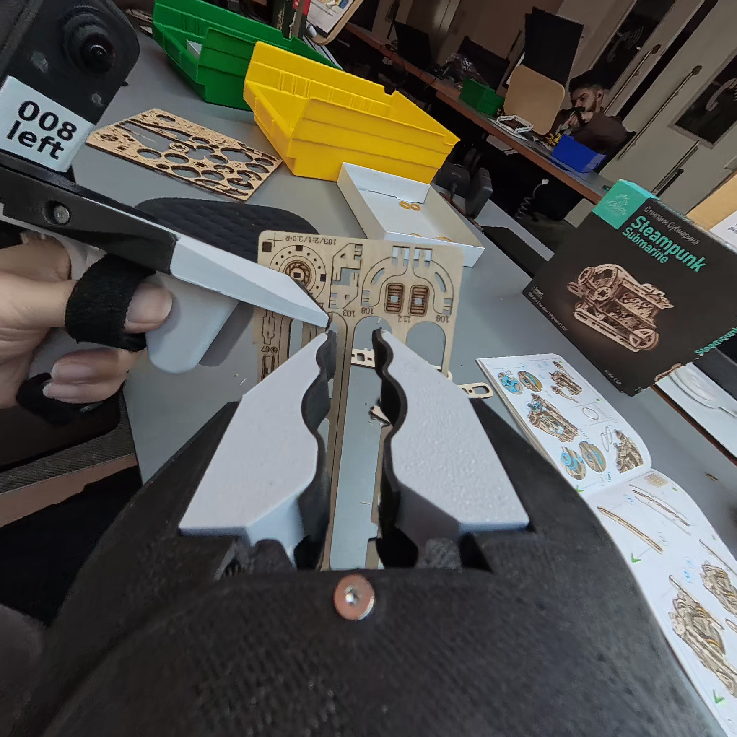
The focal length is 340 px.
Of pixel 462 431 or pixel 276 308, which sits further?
pixel 276 308

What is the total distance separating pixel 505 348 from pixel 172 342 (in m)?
0.357

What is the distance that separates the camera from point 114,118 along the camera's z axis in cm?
41.5

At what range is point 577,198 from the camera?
1687 millimetres

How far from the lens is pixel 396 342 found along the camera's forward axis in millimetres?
122

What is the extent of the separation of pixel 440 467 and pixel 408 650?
0.116 ft

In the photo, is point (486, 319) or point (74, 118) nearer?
point (74, 118)

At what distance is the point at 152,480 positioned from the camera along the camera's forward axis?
72mm

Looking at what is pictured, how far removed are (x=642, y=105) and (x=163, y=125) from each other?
5.009m

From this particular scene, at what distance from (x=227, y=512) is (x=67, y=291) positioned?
0.126 m

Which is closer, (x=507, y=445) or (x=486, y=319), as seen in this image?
(x=507, y=445)

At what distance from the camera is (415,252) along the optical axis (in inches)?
6.04

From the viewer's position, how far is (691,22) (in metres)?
3.124

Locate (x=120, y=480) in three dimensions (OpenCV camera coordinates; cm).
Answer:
(-25.1, 11.4, 33.9)

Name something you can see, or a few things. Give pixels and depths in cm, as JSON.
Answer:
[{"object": "booklet", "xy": [637, 504], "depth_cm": 30.1}]

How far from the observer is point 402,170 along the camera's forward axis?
56.4 centimetres

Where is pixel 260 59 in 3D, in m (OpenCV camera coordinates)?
(-0.167, -0.480, 0.512)

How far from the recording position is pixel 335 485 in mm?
159
